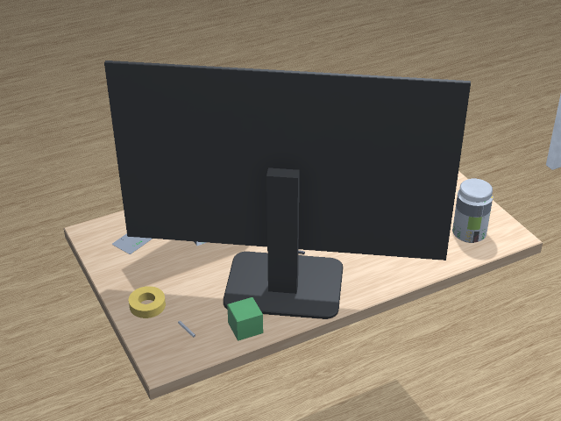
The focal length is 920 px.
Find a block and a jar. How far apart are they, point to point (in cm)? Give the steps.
Block: pixel (244, 318), depth ≈ 164.2 cm
Jar: pixel (472, 210), depth ≈ 183.1 cm
Offset in the image plane ≈ 48.6 cm
Depth offset = 183.1 - 164.2 = 18.9 cm
Distance = sqrt(offset in the image plane^2 + depth offset^2) = sqrt(48.6^2 + 18.9^2) = 52.1 cm
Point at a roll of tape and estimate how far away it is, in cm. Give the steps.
Pixel: (148, 308)
Opposite edges: (129, 302), (165, 302)
Size in pixels = 165 - 129 = 36 px
Real size ≈ 6.7 cm
Depth = focal length * real size / size in pixels = 920 * 6.7 / 36 = 171.2 cm
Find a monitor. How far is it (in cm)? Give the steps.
Pixel: (287, 169)
Opposite edges: (120, 184), (453, 203)
Size in pixels = sqrt((453 - 120)^2 + (203 - 184)^2) = 334 px
Real size ≈ 59.9 cm
Depth = focal length * real size / size in pixels = 920 * 59.9 / 334 = 165.0 cm
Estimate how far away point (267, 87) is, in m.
1.517
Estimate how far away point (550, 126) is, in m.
3.869
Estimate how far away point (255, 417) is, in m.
2.639
